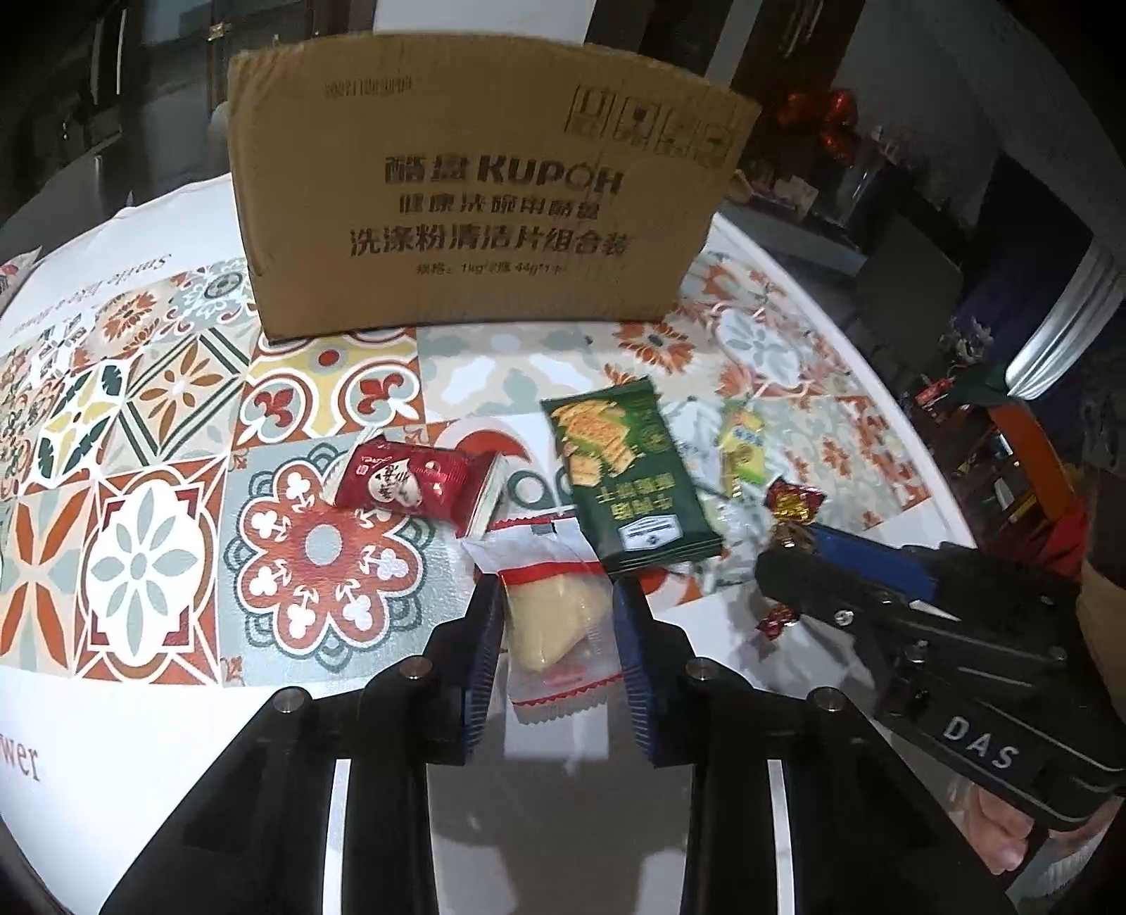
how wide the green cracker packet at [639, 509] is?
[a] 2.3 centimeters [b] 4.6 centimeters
[b]
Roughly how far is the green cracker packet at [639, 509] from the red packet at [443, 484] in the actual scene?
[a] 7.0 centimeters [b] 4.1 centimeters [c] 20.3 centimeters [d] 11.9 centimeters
[a]
